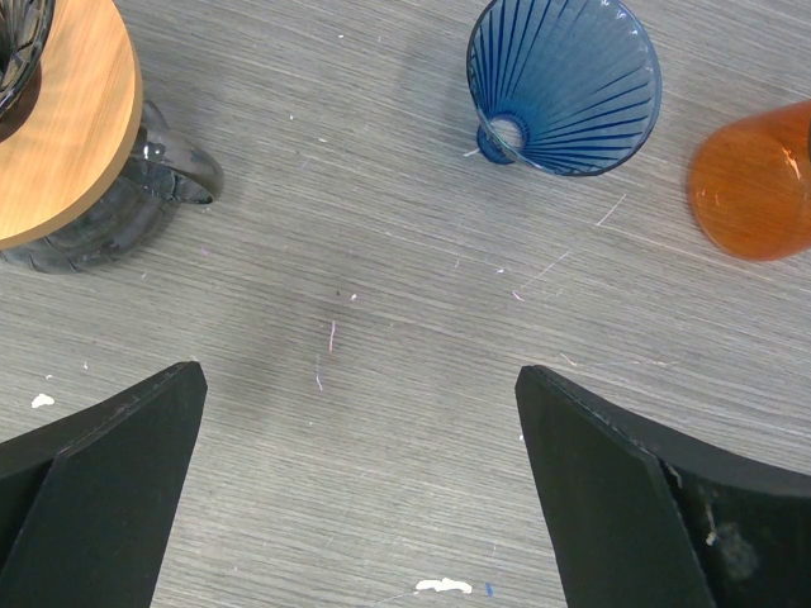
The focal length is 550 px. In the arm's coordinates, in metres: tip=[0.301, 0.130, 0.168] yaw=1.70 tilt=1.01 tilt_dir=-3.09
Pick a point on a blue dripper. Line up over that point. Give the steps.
Blue dripper: at (563, 82)
Spot straight below the gripper: (325, 381)
Error right in the image ≈ 0.116 m
Error up in the image ≈ 0.150 m
Image right, in the arm's axes = (cos(yaw), sin(yaw)) = (cos(1.70), sin(1.70)) = (-0.129, 0.992)
Image up, in the arm's axes = (-sin(yaw), cos(yaw)) = (-0.992, -0.129)
Move = error right × image right + error up × image up = 0.116 × (-0.129, 0.992) + 0.150 × (-0.992, -0.129) = (-0.164, 0.096) m
Goal = tip + move = (0.301, 0.130) + (-0.164, 0.096) = (0.137, 0.226) m
Length of the move = √((-0.164)² + 0.096²) = 0.190 m
Lined up before moving (within 0.02 m)? 0.190 ≥ 0.02, so no
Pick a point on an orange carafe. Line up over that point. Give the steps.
Orange carafe: at (800, 165)
Spot straight below the gripper: (325, 381)
Error right in the image ≈ 0.235 m
Error up in the image ≈ 0.108 m
Image right, in the arm's axes = (cos(yaw), sin(yaw)) = (cos(1.70), sin(1.70)) = (-0.129, 0.992)
Image up, in the arm's axes = (-sin(yaw), cos(yaw)) = (-0.992, -0.129)
Move = error right × image right + error up × image up = 0.235 × (-0.129, 0.992) + 0.108 × (-0.992, -0.129) = (-0.137, 0.219) m
Goal = tip + move = (0.301, 0.130) + (-0.137, 0.219) = (0.164, 0.349) m
Length of the move = √((-0.137)² + 0.219²) = 0.258 m
Lined up before moving (within 0.02 m)? 0.258 ≥ 0.02, so no
